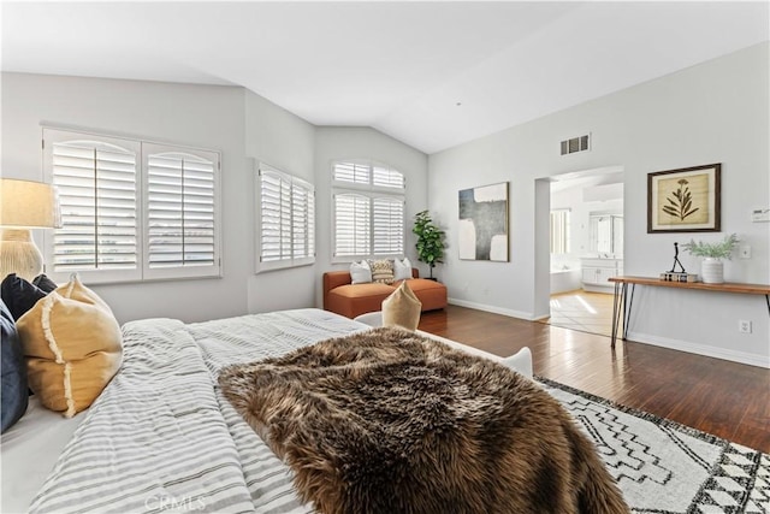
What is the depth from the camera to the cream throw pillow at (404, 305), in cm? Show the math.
Edge pixels: (404, 280), (404, 328)
Physical size across the line of sight ≈ 34.7 cm
Apparent size = 328 - 280 = 48 px
Focal length ≈ 340 px
Depth = focal length · physical size / apparent size = 340 · 34.7 / 48 = 245.8 cm
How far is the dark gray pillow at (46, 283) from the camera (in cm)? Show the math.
Edge pixels: (36, 276), (52, 291)
Physical size across the line of sight ≈ 10.2 cm
Apparent size = √((52 - 36)² + (291 - 276)²) = 22 px
Depth = focal length · physical size / apparent size = 340 · 10.2 / 22 = 157.6 cm
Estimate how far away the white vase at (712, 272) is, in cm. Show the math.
Edge pixels: (712, 257), (712, 284)
Physical size across the line of sight ≈ 25.4 cm
Apparent size = 284 - 257 = 27 px
Depth = focal length · physical size / apparent size = 340 · 25.4 / 27 = 319.9 cm
